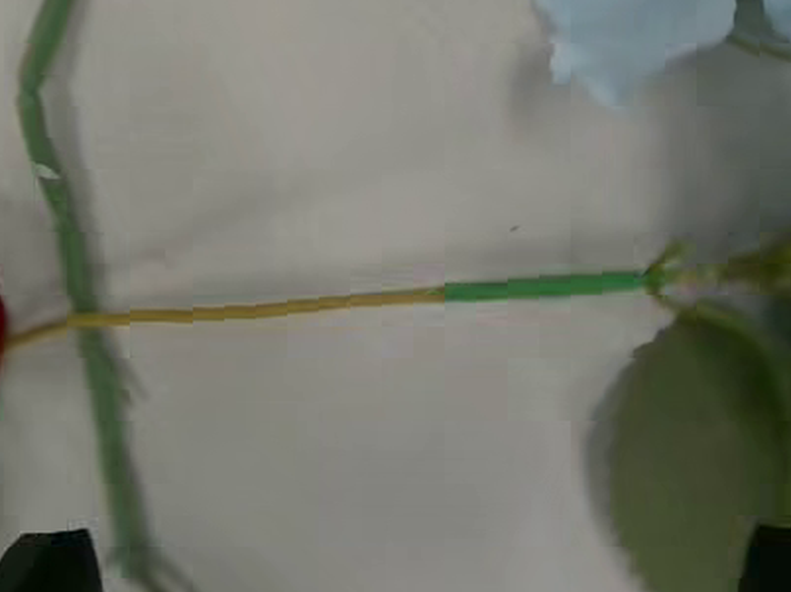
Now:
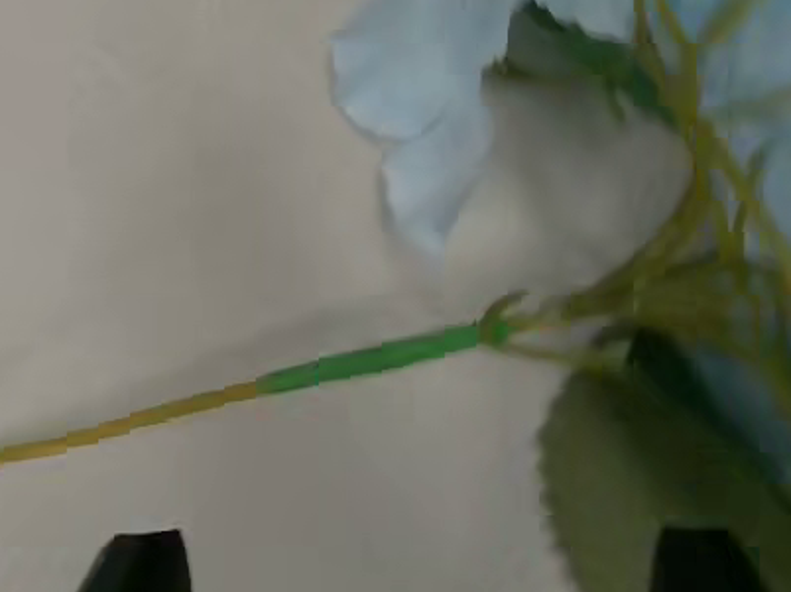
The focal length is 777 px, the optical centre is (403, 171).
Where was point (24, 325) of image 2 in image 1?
[209, 127]
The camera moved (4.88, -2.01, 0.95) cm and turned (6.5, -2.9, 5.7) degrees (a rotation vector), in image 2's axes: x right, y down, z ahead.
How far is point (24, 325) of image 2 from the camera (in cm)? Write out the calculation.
In image 1: (209, 127)
Lens distortion: small
With the camera's turn undone = (209, 127) rotated by (-6.5, 2.9, -5.7) degrees = (251, 232)
Parallax in x = 251 - 24 = 227 px
Pixels from centre = 251 - 403 = -152 px
Depth = (focal length · move right - pixels from centre · move ahead) / parallax = (777 · 4.88 - (-152) · 0.95) / 227 = (3791.76 - (-144.4)) / 227 = 3936.16 / 227 = 17.3 cm
